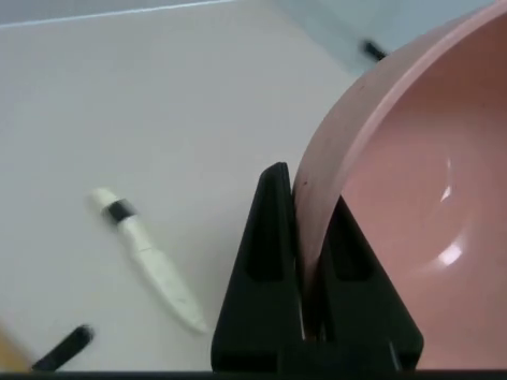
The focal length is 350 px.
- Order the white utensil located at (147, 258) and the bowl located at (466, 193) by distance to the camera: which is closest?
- The bowl
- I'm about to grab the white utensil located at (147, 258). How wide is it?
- About 3.0cm
